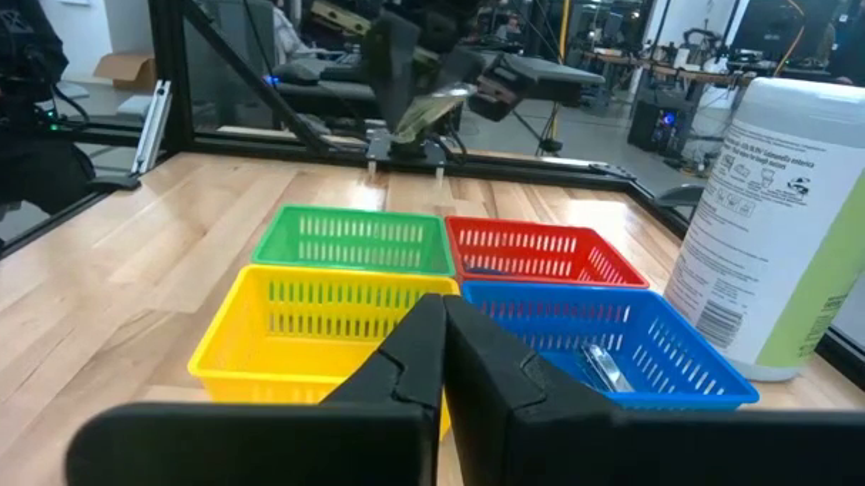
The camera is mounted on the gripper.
lateral gap from the fingertips to the green tray located at (315, 237): 4 inches to the left
lateral gap from the fingertips to the blue tray located at (562, 317): 4 inches to the right
lateral gap from the fingertips to the yellow tray located at (305, 319): 3 inches to the left
Gripper-view vertical move to the yellow tray located at (305, 319): down
vertical end effector jog to the blue tray located at (562, 317) in wrist frame: 5 inches down
the green tray located at (315, 237) ahead of fingertips along the approach axis: 12 inches
